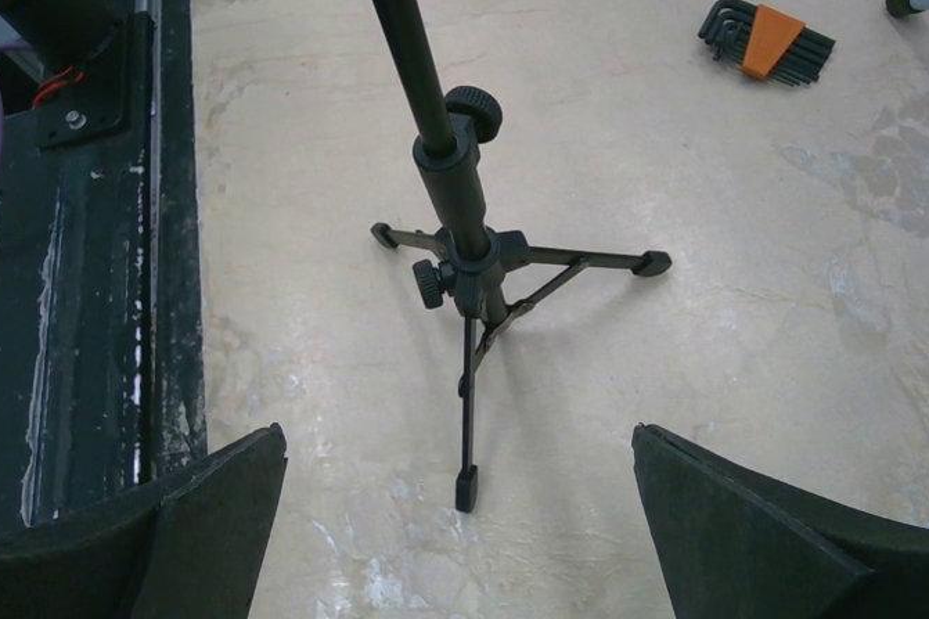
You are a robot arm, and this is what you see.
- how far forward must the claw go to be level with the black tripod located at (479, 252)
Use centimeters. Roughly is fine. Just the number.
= 11
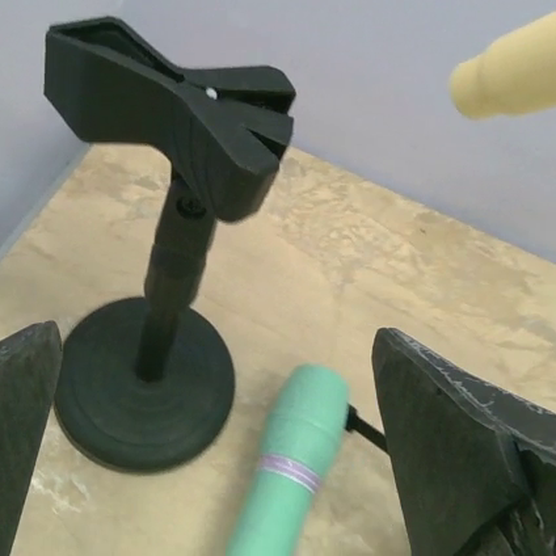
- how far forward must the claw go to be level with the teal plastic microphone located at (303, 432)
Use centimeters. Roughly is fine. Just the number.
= 5
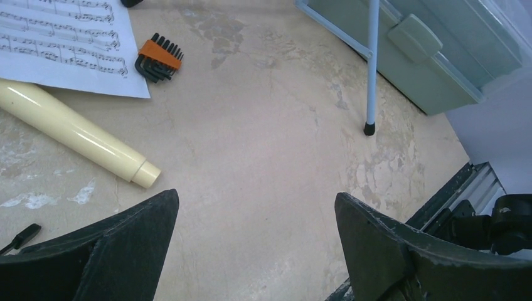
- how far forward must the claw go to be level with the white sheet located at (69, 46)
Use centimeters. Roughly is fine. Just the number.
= 20
